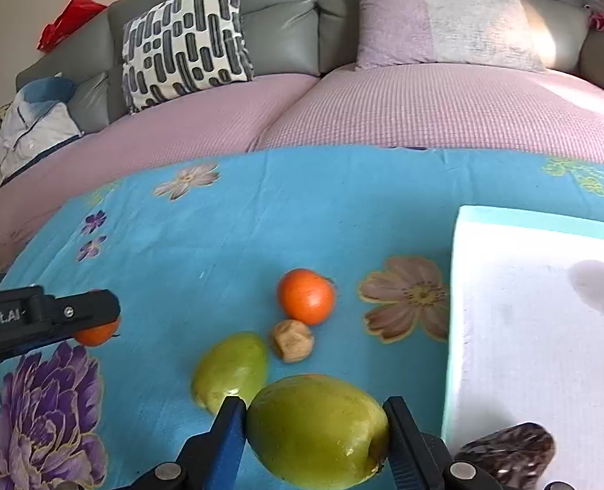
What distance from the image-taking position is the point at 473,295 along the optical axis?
0.633 feet

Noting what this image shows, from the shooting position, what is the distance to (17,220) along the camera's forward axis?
28.48 inches

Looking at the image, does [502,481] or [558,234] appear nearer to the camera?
[502,481]

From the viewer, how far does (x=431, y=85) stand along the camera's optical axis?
0.497 metres

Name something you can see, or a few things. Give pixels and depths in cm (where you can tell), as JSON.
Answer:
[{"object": "green fruit", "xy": [318, 433], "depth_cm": 8.7}, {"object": "tan walnut-like fruit", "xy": [292, 340], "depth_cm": 18.4}, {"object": "teal-rimmed tray", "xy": [461, 242]}]

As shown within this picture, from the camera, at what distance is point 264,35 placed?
83.9cm

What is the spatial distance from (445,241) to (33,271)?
1.526 feet

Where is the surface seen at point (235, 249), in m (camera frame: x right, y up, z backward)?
(-0.055, -0.003, -0.283)

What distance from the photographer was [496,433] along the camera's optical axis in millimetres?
117

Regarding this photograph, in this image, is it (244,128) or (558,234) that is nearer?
(558,234)

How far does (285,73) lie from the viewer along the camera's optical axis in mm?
886

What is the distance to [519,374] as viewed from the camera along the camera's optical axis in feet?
0.485

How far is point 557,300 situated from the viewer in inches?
6.86

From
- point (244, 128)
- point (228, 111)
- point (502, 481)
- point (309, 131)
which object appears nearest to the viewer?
point (502, 481)

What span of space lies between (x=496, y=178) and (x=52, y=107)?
4.733 feet

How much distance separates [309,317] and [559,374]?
0.486 ft

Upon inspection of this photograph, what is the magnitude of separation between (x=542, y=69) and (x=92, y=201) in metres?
0.866

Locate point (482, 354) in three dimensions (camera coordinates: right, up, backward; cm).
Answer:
(9.8, -5.5, -16.3)
